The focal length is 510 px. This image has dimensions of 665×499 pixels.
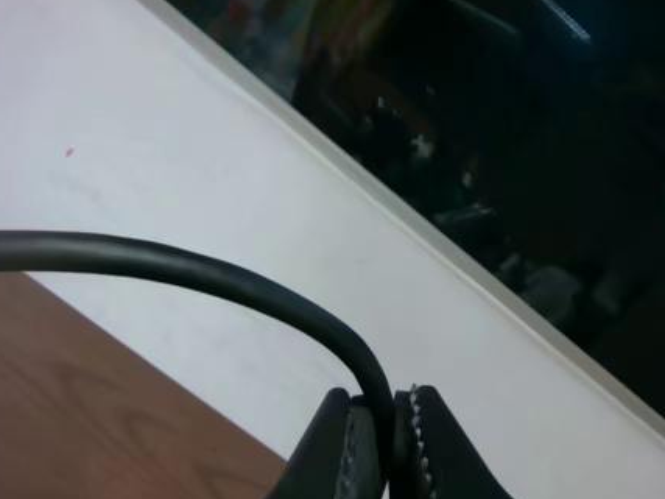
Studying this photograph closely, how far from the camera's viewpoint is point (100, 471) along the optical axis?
1.729 ft

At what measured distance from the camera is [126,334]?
695 millimetres

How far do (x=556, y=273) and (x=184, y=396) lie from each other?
0.519m

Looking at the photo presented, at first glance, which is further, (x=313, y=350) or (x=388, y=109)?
(x=313, y=350)

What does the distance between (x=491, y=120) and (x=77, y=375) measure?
57.1 cm

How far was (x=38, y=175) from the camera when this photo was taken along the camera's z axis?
2.161ft

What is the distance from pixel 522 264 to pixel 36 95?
25.15 inches

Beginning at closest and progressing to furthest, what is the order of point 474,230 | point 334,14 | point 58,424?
point 58,424, point 334,14, point 474,230

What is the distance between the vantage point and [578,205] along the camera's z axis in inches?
24.52

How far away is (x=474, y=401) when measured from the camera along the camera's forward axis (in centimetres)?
66.8

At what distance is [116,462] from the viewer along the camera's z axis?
54.8cm

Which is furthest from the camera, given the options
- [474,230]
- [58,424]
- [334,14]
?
[474,230]

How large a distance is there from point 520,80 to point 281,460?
591mm

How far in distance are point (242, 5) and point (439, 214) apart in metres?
0.353

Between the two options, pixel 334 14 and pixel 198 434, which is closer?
pixel 334 14

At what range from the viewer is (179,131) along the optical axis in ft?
2.059

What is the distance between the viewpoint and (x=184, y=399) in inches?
26.96

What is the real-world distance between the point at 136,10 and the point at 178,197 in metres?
0.220

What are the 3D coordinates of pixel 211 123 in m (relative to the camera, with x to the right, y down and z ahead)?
(-0.144, -0.151, 0.621)

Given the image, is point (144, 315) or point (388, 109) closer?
point (388, 109)

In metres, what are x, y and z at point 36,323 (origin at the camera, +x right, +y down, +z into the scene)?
(-0.343, 0.086, 0.624)

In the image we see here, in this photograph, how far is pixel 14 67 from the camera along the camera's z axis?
2.074 feet

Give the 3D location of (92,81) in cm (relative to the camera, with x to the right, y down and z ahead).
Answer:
(-28.3, -20.0, 62.6)
